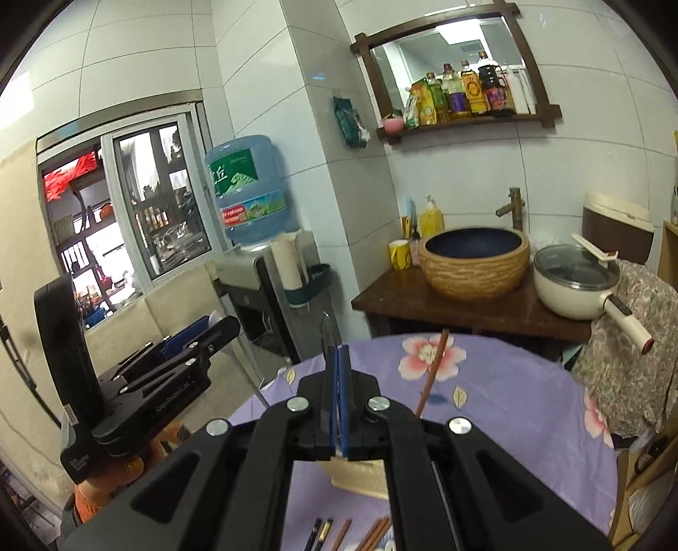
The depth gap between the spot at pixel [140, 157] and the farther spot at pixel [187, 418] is 17.8 cm.
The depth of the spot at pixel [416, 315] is 76.0 cm.
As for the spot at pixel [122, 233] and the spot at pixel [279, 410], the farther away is the spot at pixel [122, 233].
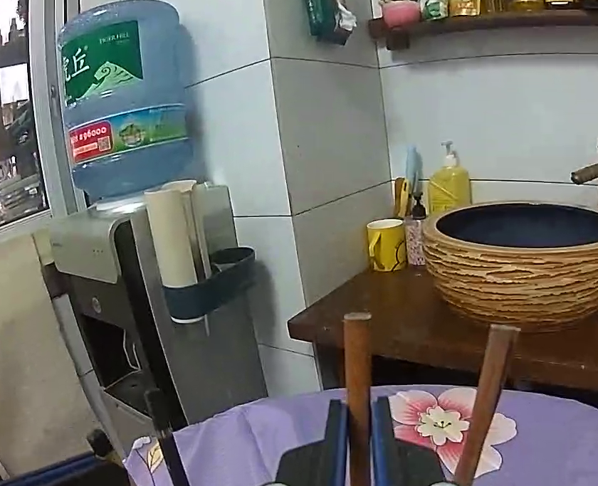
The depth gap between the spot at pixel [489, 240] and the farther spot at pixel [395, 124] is 23.6 cm.
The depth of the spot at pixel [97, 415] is 97.2 cm.
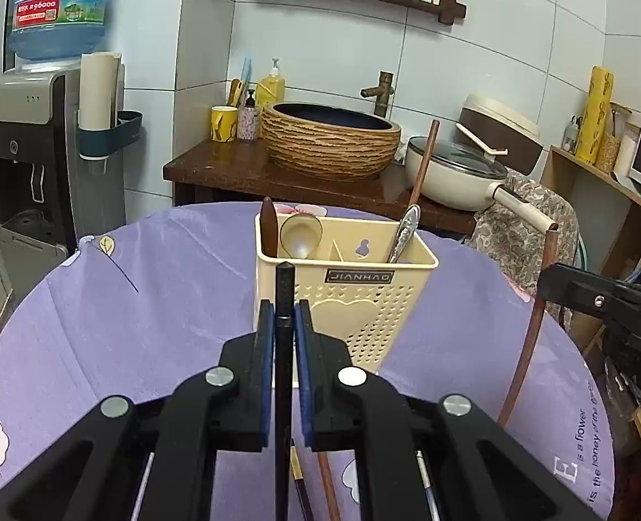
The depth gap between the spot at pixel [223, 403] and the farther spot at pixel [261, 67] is 94.4 cm.
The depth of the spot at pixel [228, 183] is 76.5 cm.
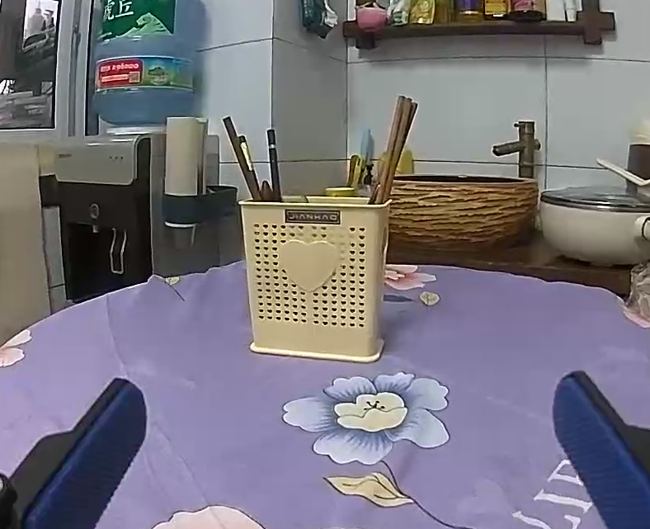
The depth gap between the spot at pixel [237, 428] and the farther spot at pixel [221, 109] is 84.0 cm.
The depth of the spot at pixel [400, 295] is 70.5 cm.
